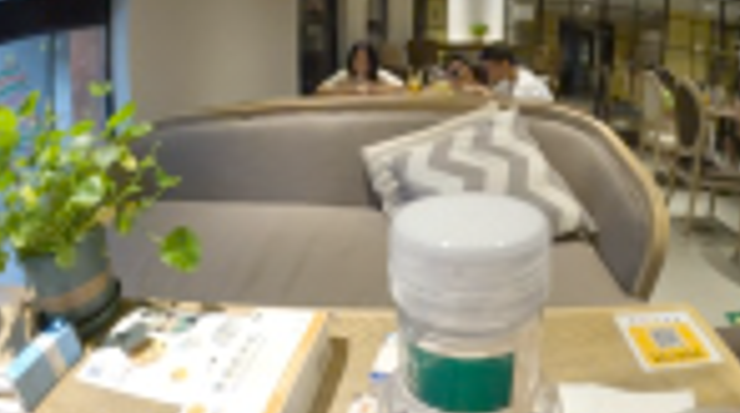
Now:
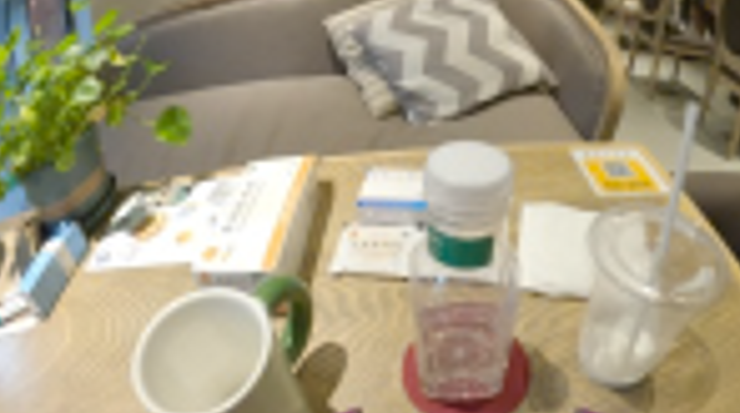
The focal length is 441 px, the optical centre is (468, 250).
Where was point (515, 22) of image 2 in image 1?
[555, 163]
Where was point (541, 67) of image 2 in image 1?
[581, 213]
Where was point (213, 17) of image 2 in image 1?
[250, 129]
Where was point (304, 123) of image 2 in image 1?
[333, 256]
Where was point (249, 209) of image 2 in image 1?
[245, 367]
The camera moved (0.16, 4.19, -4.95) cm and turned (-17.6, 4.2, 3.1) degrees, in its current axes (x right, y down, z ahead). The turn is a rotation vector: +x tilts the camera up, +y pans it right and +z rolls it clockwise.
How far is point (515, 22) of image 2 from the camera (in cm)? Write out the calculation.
Same point in image 1: (555, 163)
Lens distortion: too large to triangulate
Estimated depth ≈ 113.4 cm
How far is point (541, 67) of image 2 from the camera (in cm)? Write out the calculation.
Same point in image 1: (581, 213)
Lens distortion: too large to triangulate
Estimated depth ≈ 110.1 cm
